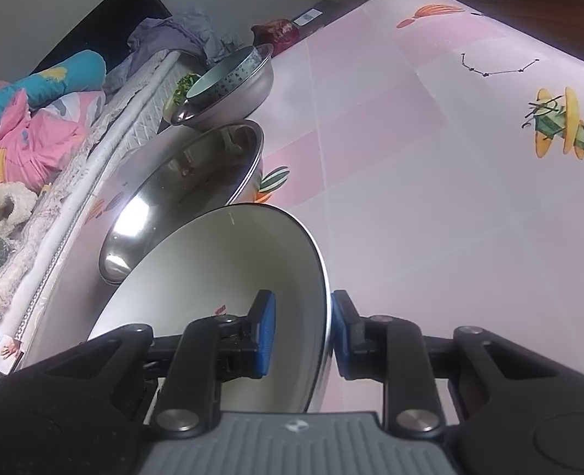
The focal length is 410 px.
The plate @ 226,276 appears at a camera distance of 19.9 cm.
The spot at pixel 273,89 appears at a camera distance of 52.2 cm.
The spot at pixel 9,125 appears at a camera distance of 92.5 cm.
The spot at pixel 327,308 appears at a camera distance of 13.0 cm.
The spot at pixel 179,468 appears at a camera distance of 4.8 cm.
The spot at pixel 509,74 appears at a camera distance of 25.5 cm.
